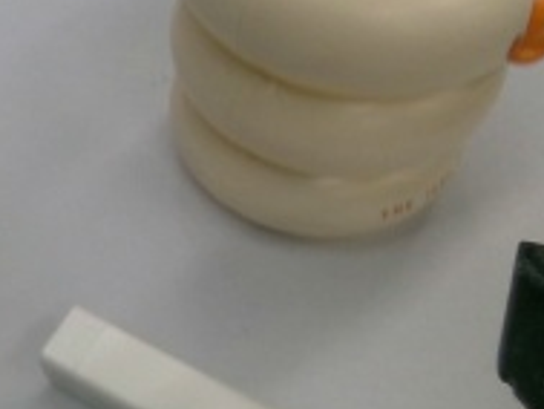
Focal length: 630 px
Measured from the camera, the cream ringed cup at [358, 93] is 6.4 inches away.
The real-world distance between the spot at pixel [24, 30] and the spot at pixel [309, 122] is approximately 6.3 inches.
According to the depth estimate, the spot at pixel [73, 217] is 8.4 inches from the camera.
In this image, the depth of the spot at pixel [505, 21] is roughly 6.2 inches.
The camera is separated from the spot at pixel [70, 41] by 10.4 inches.
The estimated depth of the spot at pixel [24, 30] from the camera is 10.4 inches.
